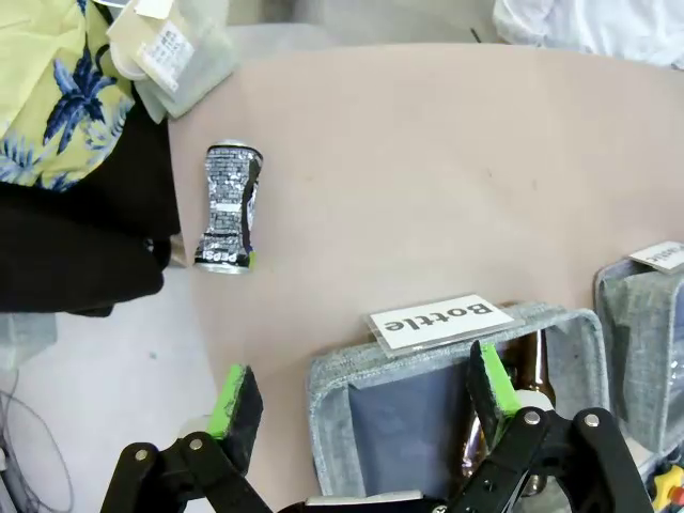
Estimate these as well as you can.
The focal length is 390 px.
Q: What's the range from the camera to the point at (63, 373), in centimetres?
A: 99
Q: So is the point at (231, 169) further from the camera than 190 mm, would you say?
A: Yep
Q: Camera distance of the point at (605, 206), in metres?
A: 0.40
